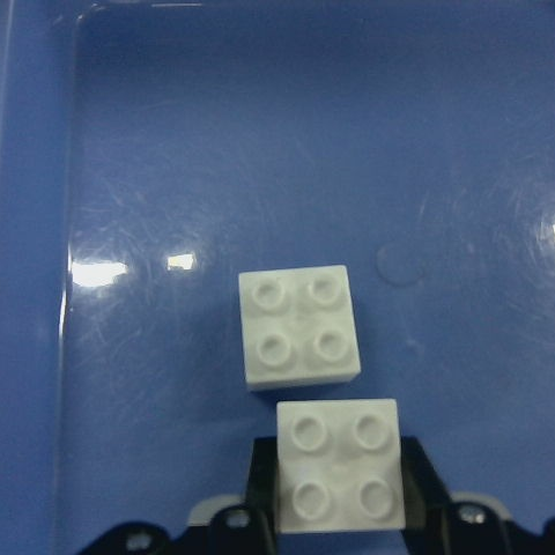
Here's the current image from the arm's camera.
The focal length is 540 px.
Prompt: Width of the block near (337, 445) please. In meters, please. Round it. Digits only.
Response: 0.03

Prompt: What's the distance to the block near (337, 445) from the camera position, in meters? Round it. Digits only.
Response: 0.14

